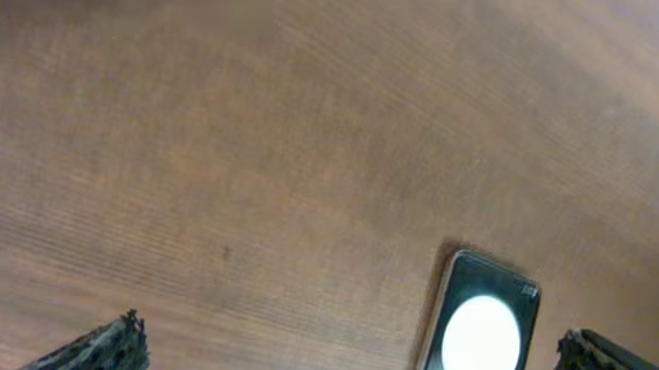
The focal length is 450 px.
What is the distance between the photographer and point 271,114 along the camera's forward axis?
23.2cm

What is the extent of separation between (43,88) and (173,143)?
0.183 ft

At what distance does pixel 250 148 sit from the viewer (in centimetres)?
22.6

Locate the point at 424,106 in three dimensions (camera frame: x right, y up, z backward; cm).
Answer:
(5.7, 4.7, -26.6)

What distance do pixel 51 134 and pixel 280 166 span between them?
3.91 inches

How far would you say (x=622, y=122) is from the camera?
0.33m

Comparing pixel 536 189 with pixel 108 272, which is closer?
pixel 108 272

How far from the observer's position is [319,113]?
241 mm

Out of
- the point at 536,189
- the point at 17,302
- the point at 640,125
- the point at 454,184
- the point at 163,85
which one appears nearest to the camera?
the point at 17,302

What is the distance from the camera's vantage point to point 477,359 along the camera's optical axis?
249 mm

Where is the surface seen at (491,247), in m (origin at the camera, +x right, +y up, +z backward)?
(0.101, -0.039, -0.271)

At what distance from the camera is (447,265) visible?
0.834 feet

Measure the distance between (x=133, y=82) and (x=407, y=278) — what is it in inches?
6.71

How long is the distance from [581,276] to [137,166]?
0.29 metres

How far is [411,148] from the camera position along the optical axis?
0.26m

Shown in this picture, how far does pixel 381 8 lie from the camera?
26.4 cm

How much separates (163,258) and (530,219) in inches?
8.80

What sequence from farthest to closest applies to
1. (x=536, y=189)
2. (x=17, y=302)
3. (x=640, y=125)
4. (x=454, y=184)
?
(x=640, y=125) → (x=536, y=189) → (x=454, y=184) → (x=17, y=302)

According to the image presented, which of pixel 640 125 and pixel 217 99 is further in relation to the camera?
pixel 640 125

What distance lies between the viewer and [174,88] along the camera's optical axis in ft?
0.71

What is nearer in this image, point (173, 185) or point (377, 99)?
point (173, 185)

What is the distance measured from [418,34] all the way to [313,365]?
199 mm

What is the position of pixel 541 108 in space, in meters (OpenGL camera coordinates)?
(0.149, 0.053, -0.302)
